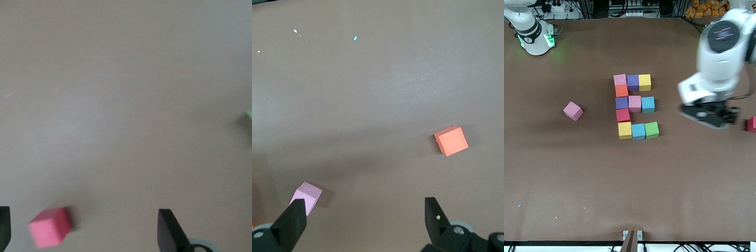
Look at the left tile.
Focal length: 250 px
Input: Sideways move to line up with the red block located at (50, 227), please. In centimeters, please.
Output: 9.6cm left or so.
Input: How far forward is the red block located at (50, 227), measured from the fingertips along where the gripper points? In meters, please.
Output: Looks like 0.353m.
